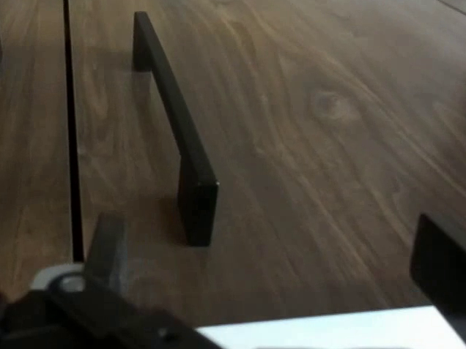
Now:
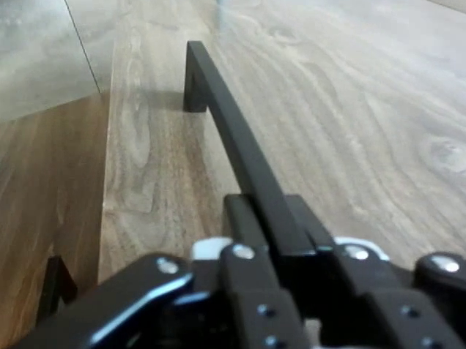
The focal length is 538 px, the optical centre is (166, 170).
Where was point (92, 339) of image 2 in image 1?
on the gripper
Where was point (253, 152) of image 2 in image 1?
moved
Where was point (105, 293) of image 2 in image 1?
on the gripper
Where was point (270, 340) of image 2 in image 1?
on the gripper
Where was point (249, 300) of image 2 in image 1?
on the gripper
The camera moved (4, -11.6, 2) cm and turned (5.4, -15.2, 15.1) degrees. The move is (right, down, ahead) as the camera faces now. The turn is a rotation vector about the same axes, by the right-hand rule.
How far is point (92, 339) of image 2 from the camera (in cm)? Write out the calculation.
Same point in image 1: it moves with the camera, so can't triangulate
Depth: about 9.6 cm
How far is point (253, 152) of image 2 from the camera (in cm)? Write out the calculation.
Same point in image 1: it moved, so can't triangulate
Depth: about 19.2 cm
